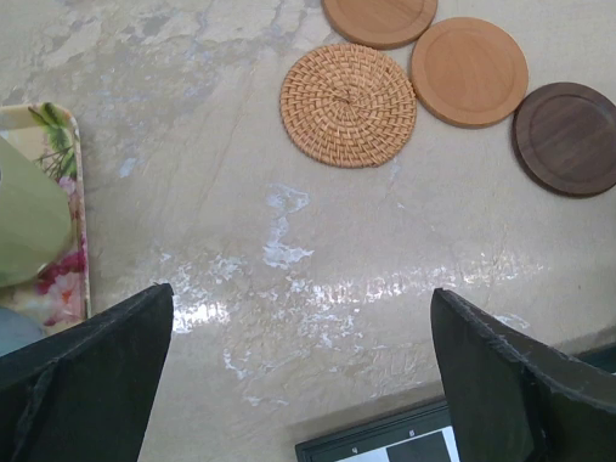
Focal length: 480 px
In the real scene, the spot at pixel (40, 31) and the spot at pixel (120, 234) are separated by 0.17 m, point to point.
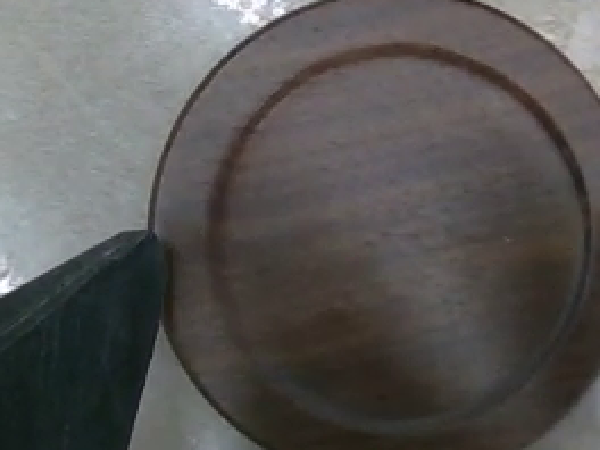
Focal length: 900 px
In the real scene, the spot at pixel (151, 278) and the spot at pixel (480, 419) are separated by 0.06 m, point to point.
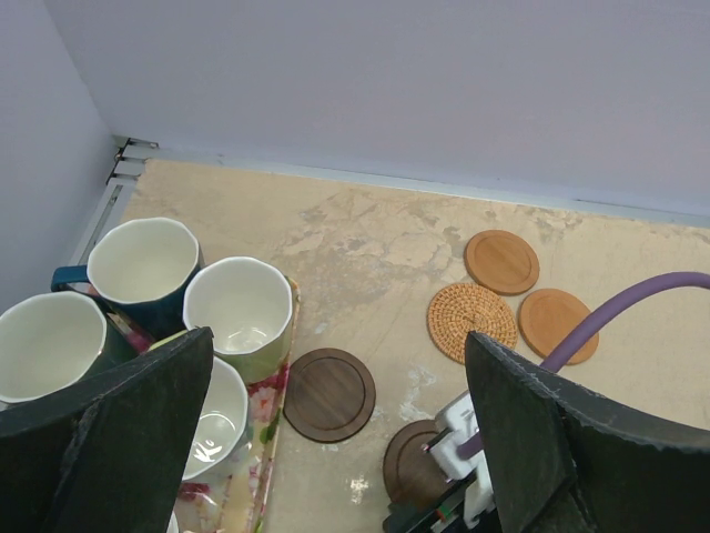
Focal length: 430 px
In the real scene, the spot at pixel (376, 222) and the spot at pixel (0, 219) are separated by 0.38 m, point to point.
